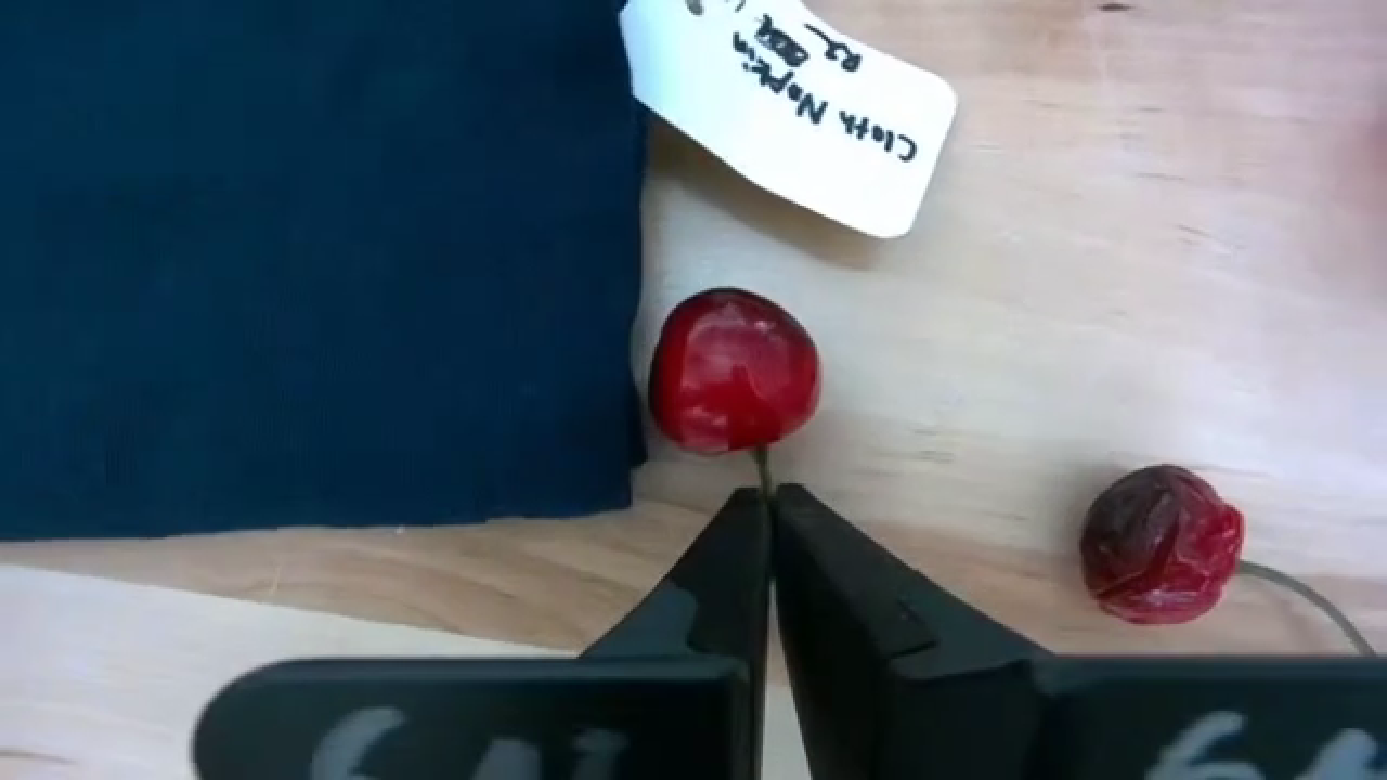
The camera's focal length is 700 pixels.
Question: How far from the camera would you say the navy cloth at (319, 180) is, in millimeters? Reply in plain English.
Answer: The range from the camera to the navy cloth at (319, 180) is 99mm.

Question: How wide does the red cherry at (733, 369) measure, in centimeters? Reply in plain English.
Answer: The estimated width of the red cherry at (733, 369) is 2.4cm.

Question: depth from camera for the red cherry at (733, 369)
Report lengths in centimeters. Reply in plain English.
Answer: From the viewpoint of this photo, the red cherry at (733, 369) is 9.6cm away.

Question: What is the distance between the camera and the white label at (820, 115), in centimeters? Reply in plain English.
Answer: The distance between the lens and the white label at (820, 115) is 10.3cm.

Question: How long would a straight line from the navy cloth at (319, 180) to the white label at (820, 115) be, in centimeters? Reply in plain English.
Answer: The straight-line distance between the navy cloth at (319, 180) and the white label at (820, 115) is 7.2cm.

